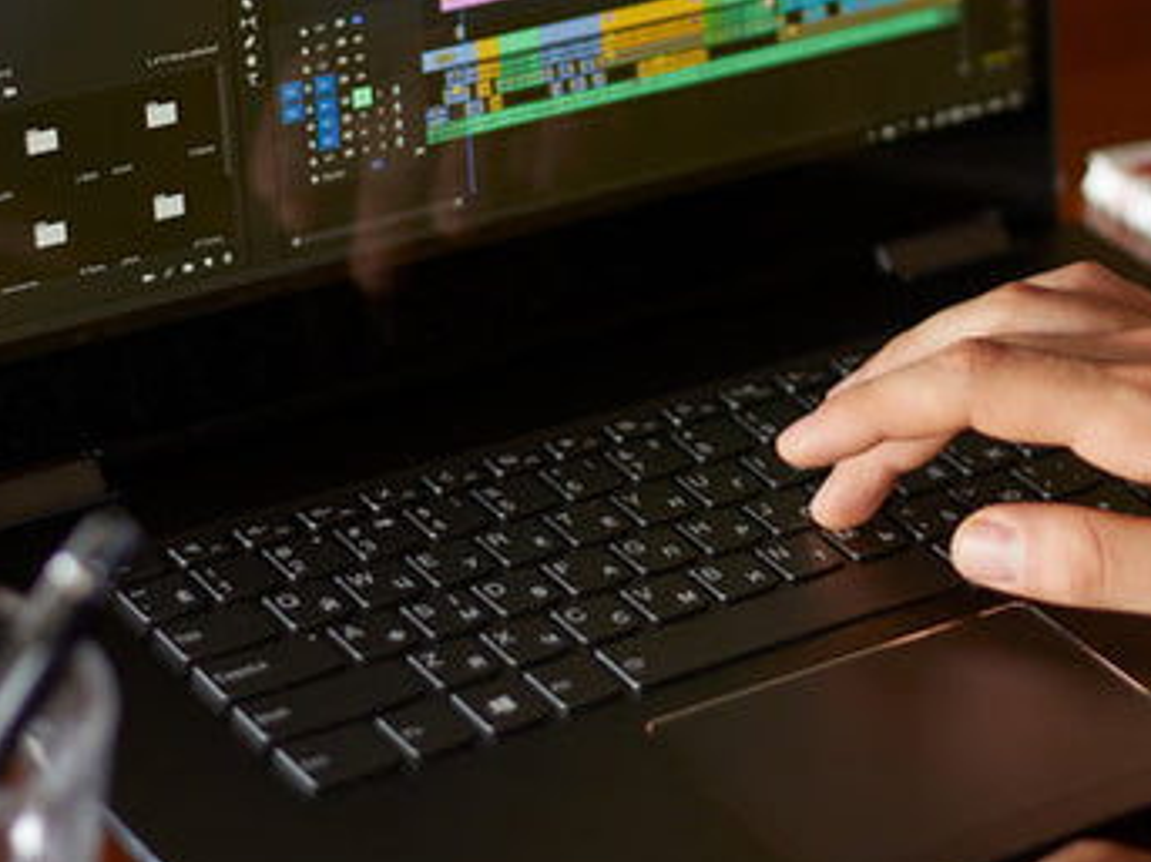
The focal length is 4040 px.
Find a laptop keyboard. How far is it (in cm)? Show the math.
Location: (552, 581)
Opposite edges: (169, 662), (1145, 491)
Span in pixels = √((1145 - 169)² + (662 - 491)²) = 991 px
Real span ≈ 25.1 cm
Distance = focal length × real span / span in pixels = 4040 × 25.1 / 991 = 102.3 cm
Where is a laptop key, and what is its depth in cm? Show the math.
Location: (776, 618)
Opposite edges: (612, 665), (947, 568)
Span in pixels = √((947 - 612)² + (665 - 568)²) = 349 px
Real span ≈ 8.8 cm
Distance = focal length × real span / span in pixels = 4040 × 8.8 / 349 = 101.9 cm
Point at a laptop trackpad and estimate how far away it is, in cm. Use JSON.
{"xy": [934, 752], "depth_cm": 97.1}
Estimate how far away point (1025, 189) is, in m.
1.216
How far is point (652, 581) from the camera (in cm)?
102.3
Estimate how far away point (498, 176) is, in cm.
112.4
